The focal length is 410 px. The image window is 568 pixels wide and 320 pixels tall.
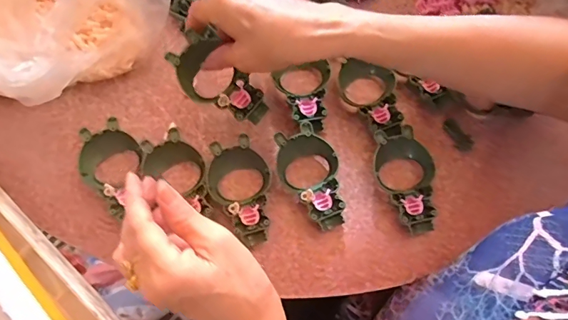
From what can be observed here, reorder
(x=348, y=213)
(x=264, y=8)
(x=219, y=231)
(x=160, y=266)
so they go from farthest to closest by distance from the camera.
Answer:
(x=348, y=213) > (x=264, y=8) > (x=219, y=231) > (x=160, y=266)

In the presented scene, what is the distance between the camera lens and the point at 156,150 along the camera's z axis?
15.60 inches

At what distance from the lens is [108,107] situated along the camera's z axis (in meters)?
0.434

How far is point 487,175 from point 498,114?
2.68 inches

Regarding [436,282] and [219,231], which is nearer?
[219,231]

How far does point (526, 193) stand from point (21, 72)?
1.546 ft

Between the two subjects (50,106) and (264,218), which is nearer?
(264,218)

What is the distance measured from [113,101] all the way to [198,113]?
9.1 centimetres

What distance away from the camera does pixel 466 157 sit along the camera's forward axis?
16.83 inches

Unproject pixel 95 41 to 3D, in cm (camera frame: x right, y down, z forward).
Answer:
(-19.2, -12.1, 41.6)

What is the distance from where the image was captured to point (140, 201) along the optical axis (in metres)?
0.279

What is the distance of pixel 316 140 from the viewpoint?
405mm

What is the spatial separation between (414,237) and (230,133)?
0.699ft

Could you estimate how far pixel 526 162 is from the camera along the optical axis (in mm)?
430

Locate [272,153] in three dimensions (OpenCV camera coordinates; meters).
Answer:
(-0.012, -0.007, 0.421)

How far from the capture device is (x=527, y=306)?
0.796 feet

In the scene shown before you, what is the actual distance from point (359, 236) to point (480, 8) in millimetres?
305

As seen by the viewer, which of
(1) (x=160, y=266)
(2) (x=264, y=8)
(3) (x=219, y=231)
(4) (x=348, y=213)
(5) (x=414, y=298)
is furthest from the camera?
(4) (x=348, y=213)

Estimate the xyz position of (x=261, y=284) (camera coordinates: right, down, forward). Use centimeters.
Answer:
(-1.6, 8.6, 28.4)

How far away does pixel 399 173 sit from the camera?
0.423 meters

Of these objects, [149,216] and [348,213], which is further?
[348,213]

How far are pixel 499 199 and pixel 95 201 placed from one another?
1.336 ft

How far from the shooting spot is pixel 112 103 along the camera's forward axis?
1.428 feet
